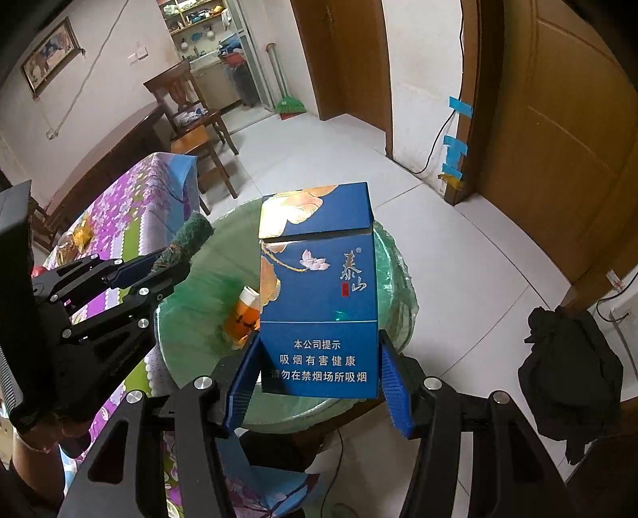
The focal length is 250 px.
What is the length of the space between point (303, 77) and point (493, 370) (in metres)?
2.386

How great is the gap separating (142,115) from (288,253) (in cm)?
177.2

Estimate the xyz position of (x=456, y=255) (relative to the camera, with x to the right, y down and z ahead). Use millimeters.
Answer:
(630, -20, 1013)

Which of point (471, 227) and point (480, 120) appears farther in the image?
point (471, 227)

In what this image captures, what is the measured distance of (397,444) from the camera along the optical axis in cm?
65.2

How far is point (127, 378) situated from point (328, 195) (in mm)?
257

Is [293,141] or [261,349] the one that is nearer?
[261,349]

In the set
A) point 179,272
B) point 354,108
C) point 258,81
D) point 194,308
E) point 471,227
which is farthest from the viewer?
point 258,81

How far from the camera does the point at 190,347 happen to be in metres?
0.243

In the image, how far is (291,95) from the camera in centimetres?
212.2

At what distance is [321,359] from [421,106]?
50.44 inches

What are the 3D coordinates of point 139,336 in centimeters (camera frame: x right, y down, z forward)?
(-10.1, 4.2, 10.6)

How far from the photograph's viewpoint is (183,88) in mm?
1525

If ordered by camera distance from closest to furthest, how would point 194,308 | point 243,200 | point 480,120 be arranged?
point 194,308 → point 480,120 → point 243,200

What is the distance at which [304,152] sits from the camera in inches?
66.59

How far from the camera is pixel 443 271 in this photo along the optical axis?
0.985 metres

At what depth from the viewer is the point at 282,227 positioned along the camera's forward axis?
0.115 metres

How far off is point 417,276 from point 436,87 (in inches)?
34.37

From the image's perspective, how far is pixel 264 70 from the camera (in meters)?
1.891

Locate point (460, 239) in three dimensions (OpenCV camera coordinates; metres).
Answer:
(0.684, -0.104, 1.054)

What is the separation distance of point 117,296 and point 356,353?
0.313 m

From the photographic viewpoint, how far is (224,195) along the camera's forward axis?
1.595 meters

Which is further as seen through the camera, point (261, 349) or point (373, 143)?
point (373, 143)
